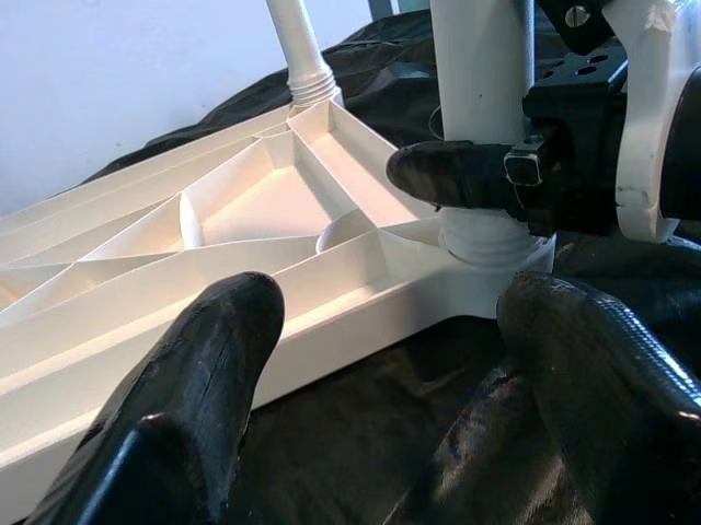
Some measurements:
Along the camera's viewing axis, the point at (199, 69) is 26.4 inches out.
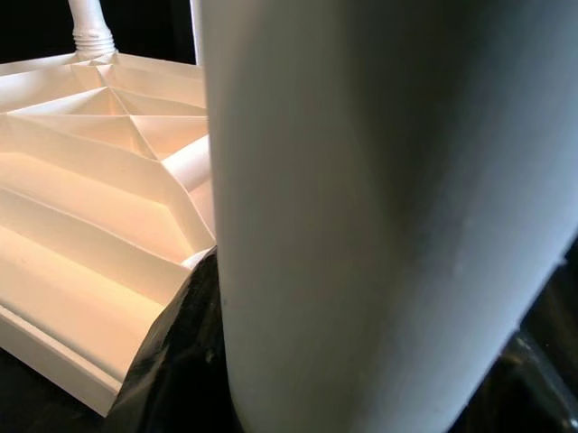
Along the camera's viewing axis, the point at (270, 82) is 2.1 inches out.
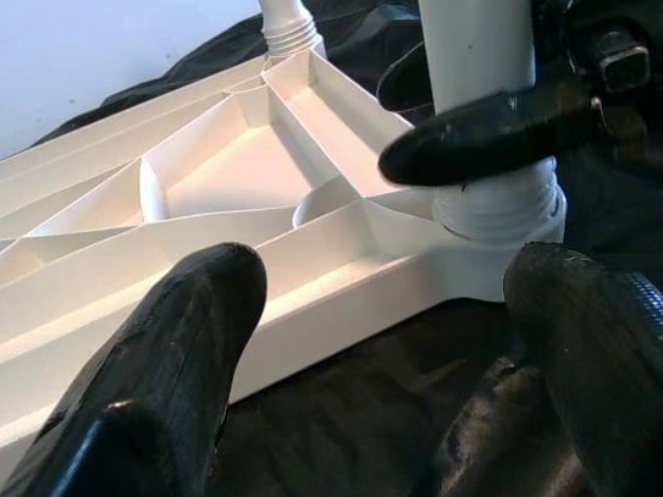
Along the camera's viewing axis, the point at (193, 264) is 3.3 inches out.
